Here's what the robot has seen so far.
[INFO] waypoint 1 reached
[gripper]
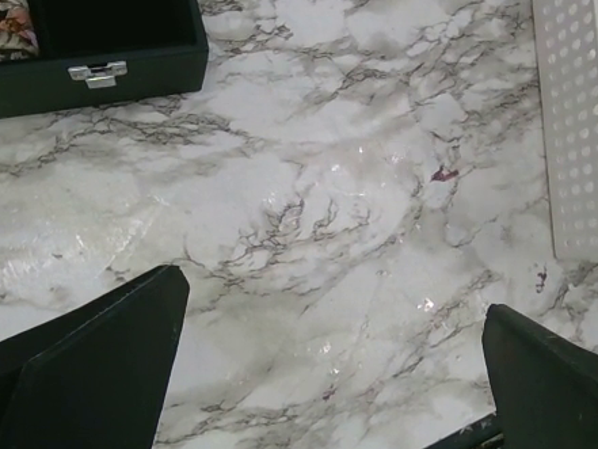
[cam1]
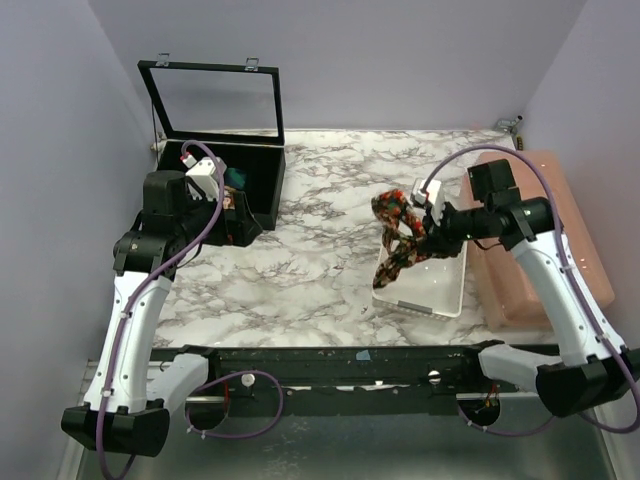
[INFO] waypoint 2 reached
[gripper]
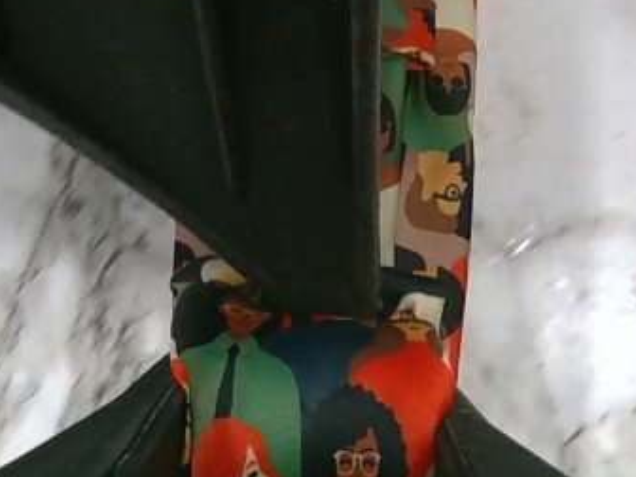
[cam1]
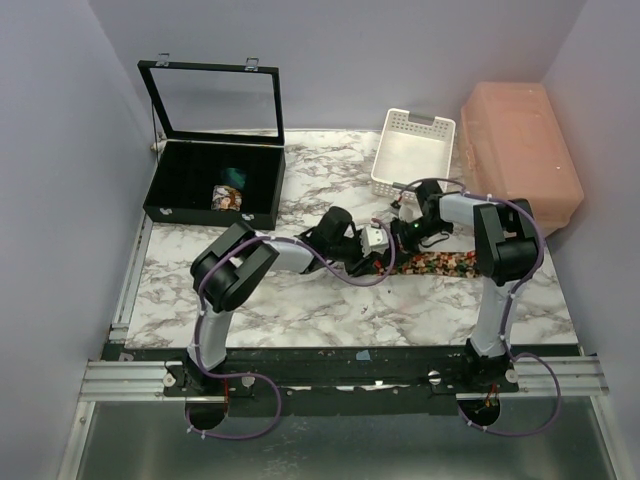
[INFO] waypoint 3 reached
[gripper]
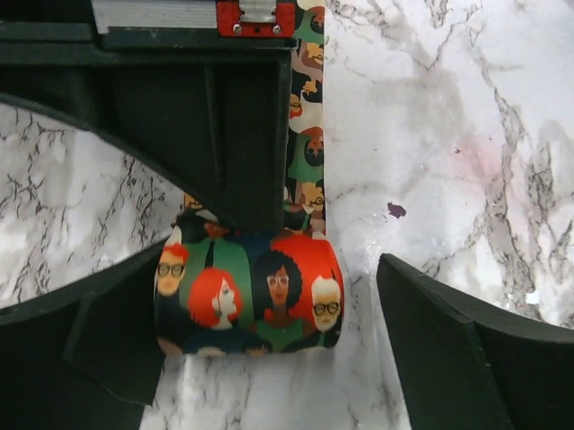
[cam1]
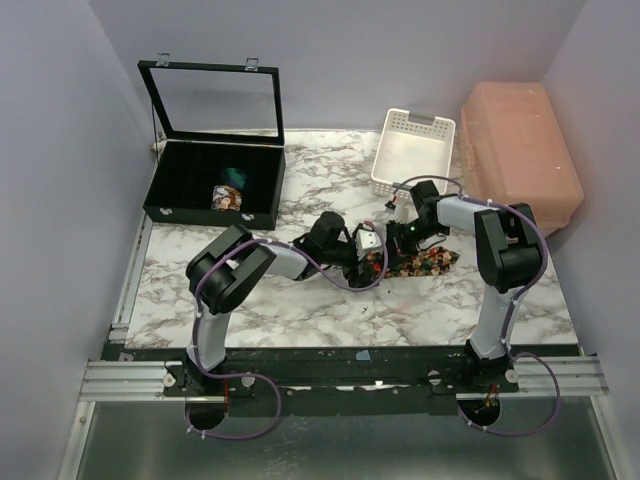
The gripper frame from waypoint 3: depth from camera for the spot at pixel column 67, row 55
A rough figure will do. Roughly 0.09 m
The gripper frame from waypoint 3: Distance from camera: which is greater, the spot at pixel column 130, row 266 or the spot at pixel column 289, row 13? The spot at pixel column 130, row 266
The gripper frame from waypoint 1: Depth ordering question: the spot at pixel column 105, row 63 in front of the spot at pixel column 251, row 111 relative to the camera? Yes
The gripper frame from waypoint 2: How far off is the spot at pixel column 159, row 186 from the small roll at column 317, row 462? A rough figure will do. Roughly 0.05 m
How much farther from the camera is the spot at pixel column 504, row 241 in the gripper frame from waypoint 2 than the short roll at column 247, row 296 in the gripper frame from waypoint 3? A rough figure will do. 0.04 m
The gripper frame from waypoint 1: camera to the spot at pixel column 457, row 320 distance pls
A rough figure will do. Roughly 0.44 m
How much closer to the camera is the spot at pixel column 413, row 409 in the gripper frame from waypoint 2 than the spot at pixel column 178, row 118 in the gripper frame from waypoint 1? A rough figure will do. 0.29 m
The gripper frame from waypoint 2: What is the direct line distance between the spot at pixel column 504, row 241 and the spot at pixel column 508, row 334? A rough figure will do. Roughly 0.02 m
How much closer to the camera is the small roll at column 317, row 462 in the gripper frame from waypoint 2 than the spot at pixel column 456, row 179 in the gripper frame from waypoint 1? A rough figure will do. 0.34 m
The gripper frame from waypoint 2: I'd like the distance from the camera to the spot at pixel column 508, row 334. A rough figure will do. Roughly 0.16 m
